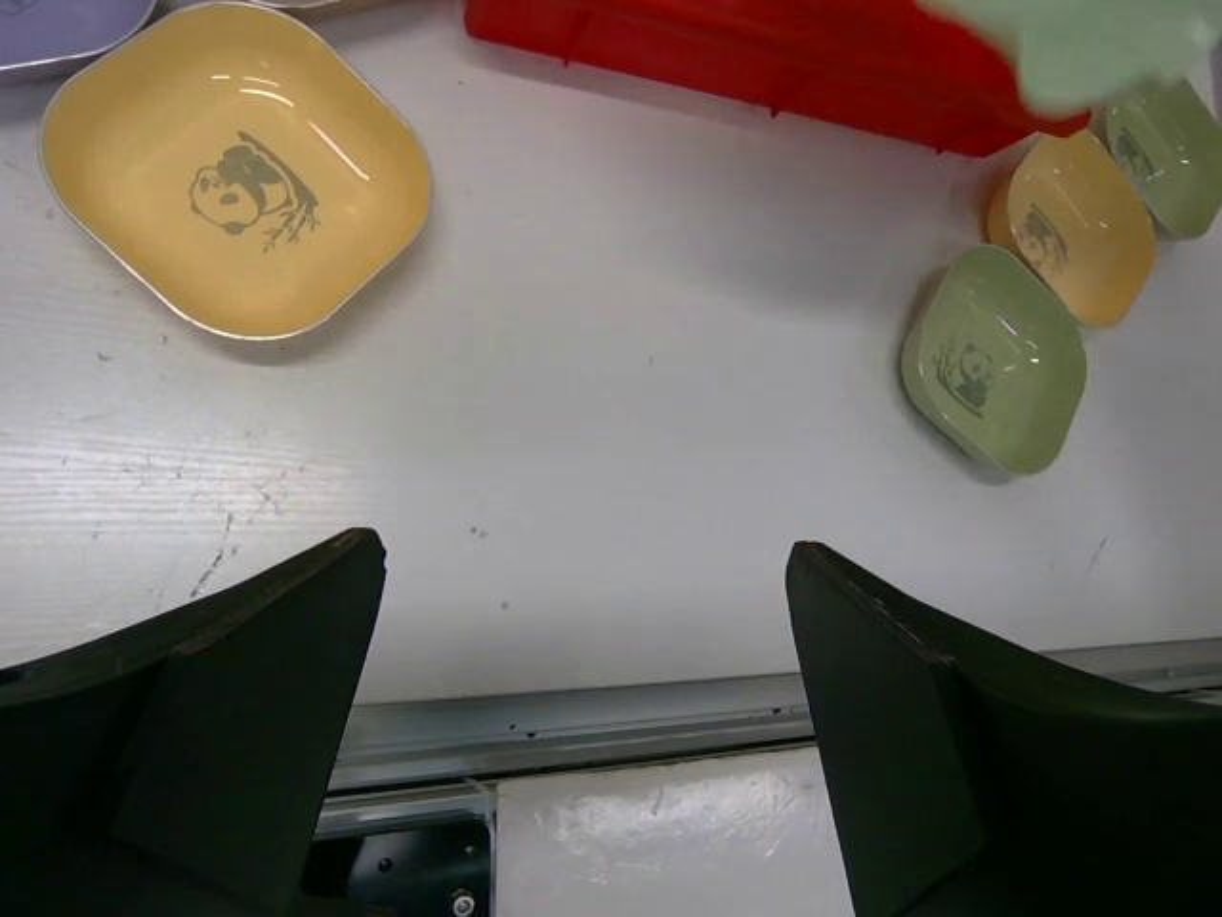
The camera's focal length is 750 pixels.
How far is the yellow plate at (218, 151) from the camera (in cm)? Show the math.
Real size ~ 13.9 cm
Edges: (132, 270), (341, 60)
Apparent size = sqrt((341 - 132)**2 + (270 - 60)**2) = 296 px
Distance = focal length * real size / apparent size = 750 * 13.9 / 296 = 35.2 cm
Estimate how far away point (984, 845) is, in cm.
7.1
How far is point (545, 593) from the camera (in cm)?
40.0
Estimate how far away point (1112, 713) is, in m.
0.06
